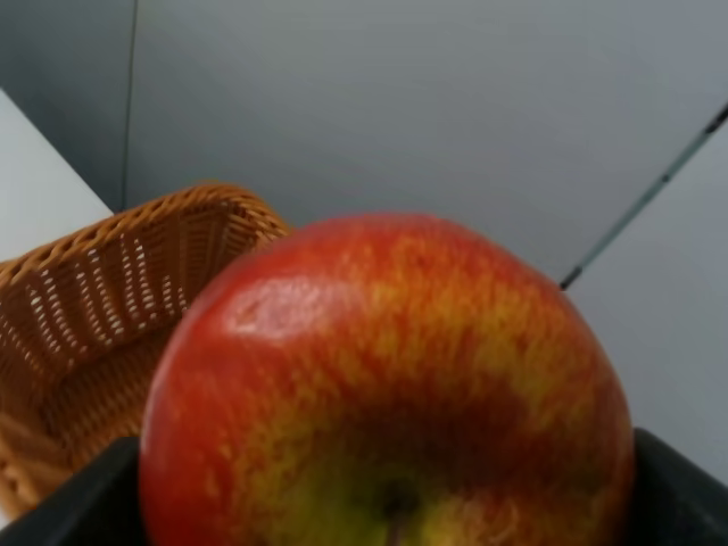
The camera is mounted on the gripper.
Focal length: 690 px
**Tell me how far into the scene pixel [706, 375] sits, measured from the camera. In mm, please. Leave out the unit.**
534

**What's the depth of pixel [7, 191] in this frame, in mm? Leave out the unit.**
557

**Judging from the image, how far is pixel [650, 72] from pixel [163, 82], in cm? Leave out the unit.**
49.3

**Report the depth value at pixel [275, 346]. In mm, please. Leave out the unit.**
93

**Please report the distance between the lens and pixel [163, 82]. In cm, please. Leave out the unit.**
73.4

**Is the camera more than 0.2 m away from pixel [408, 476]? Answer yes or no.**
no

